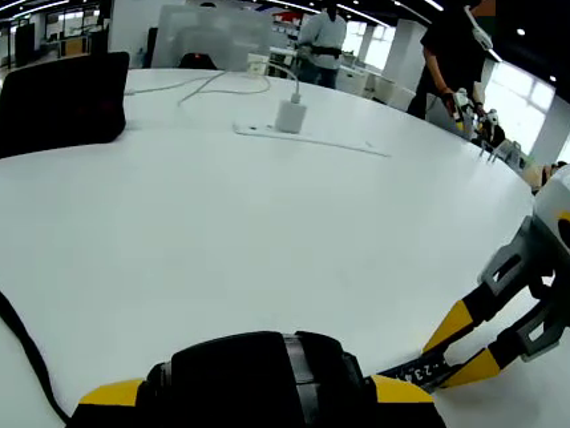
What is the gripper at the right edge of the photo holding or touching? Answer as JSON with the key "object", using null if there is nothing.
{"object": "black piece with white numbers on it"}
does the spot at pixel (84, 202) exceed 10 cm in distance from the camera
Return a boolean.
True
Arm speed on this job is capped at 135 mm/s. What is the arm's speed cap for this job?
The arm's speed cap is 135 mm/s.
What's the distance to the spot at pixel (243, 415) from the camera position in centimetres?
Depth: 6.7 cm.
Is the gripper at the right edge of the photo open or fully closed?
It is partly open, with its fingertips apart.
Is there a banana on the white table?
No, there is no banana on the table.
